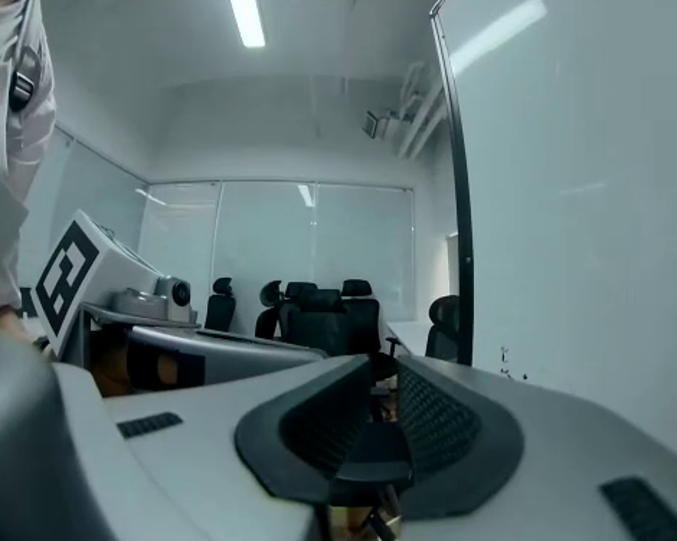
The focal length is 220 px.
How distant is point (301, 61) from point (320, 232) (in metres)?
2.03

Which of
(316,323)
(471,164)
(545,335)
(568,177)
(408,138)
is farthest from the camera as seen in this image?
(408,138)

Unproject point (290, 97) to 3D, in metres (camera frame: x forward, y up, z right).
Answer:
(2.423, 2.278, -0.734)

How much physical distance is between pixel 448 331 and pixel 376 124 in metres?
2.42

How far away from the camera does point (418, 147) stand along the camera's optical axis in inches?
85.32

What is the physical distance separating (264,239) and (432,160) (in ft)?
7.50

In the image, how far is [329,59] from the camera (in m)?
1.83

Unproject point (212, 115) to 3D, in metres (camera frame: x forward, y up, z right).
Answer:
(2.449, 2.051, -1.821)

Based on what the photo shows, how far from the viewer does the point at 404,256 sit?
7.901 ft

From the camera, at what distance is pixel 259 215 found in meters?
2.45

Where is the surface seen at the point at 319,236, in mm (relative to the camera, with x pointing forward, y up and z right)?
(2433, 376, -222)

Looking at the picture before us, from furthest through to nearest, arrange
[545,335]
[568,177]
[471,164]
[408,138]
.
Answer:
[408,138] > [471,164] > [545,335] > [568,177]

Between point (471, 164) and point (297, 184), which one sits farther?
point (297, 184)

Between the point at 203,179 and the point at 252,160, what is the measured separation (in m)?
0.67

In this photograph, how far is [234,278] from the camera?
7.994 ft

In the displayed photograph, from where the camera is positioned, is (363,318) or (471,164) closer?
(471,164)

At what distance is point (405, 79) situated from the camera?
1620 mm

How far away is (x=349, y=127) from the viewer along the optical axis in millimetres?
2439

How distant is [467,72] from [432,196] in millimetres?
2554

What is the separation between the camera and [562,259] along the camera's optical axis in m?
0.10

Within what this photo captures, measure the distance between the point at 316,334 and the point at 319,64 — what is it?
9.290ft

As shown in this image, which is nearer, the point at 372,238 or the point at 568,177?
the point at 568,177

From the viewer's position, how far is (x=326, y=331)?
63.63 inches
